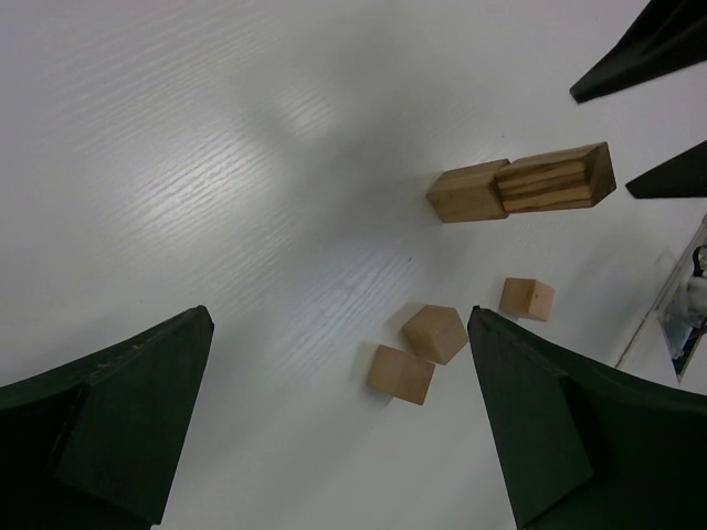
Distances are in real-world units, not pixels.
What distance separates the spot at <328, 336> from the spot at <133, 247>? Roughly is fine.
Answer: ~13 centimetres
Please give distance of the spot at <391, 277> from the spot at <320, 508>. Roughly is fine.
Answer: ~16 centimetres
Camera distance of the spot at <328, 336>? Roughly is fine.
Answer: ~28 centimetres
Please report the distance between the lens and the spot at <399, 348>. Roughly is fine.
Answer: ~32 centimetres
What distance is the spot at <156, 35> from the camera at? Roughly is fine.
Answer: ~22 centimetres
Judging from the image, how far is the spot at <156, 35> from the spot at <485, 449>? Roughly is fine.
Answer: ~38 centimetres
